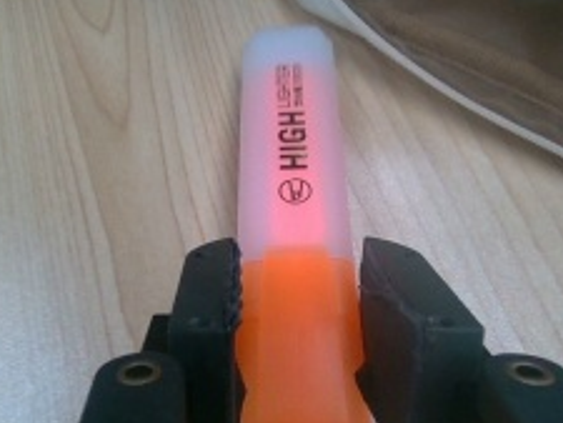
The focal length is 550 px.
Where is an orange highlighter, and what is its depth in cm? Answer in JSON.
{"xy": [306, 416], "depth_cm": 7.2}
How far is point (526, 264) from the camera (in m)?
0.132
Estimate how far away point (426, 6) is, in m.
0.155
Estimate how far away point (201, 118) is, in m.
0.159
